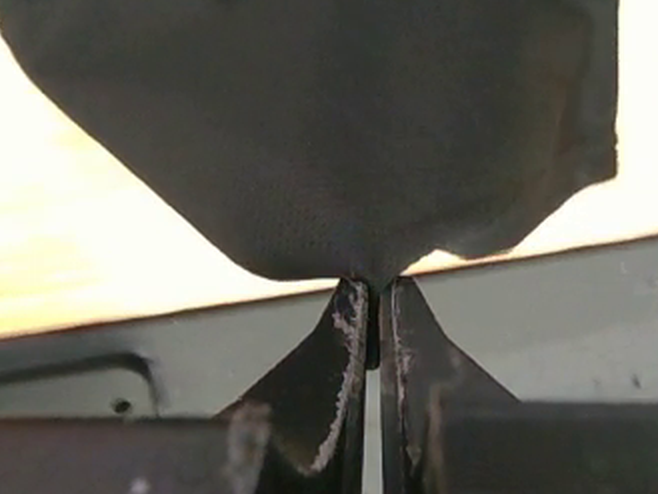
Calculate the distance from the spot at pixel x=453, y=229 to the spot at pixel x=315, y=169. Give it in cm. 5.3
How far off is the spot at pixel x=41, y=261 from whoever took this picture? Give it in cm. 25.9
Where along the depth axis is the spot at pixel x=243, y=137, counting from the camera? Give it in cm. 25.2
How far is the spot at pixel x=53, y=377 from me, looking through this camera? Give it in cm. 27.3
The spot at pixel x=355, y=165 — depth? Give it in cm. 25.8
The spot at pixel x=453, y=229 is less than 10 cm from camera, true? no
